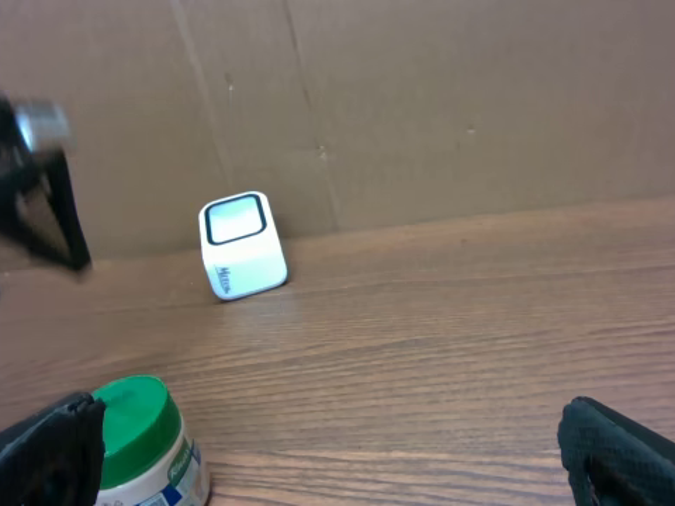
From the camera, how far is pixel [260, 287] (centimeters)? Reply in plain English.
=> It's about 53.7 cm away.
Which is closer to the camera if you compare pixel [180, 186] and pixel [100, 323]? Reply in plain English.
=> Should be pixel [100, 323].
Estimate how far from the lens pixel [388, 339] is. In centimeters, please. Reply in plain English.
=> I'd say 41.0 cm.
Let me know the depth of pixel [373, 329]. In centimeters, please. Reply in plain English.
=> It's roughly 42.7 cm from the lens.
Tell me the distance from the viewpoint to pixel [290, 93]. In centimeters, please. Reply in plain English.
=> Somewhere near 58.1 cm.
